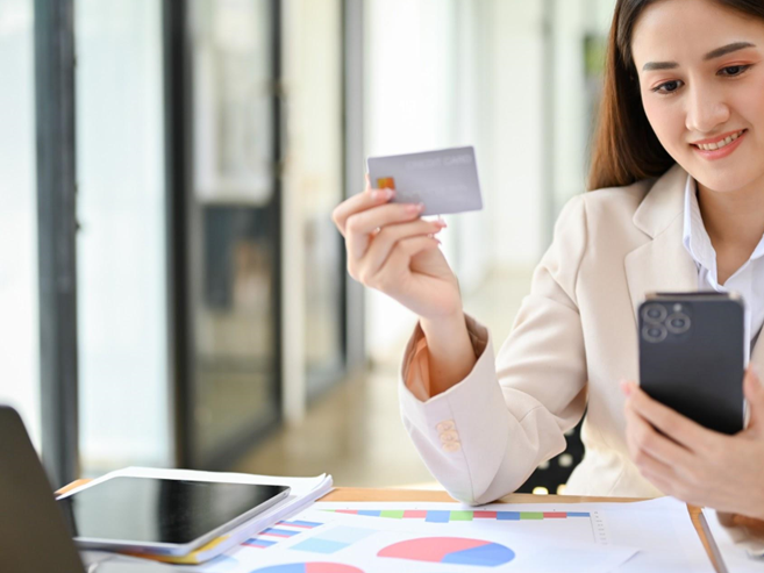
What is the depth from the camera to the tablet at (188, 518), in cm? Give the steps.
Edge pixels: (59, 495), (267, 508)
Actual size across the line of sight ≈ 22.7 cm
Apparent size = √((267 − 59)² + (508 − 495)²) = 208 px
Focal length ≈ 970 px
Distance from the camera = focal length × actual size / apparent size = 970 × 22.7 / 208 = 105.9 cm
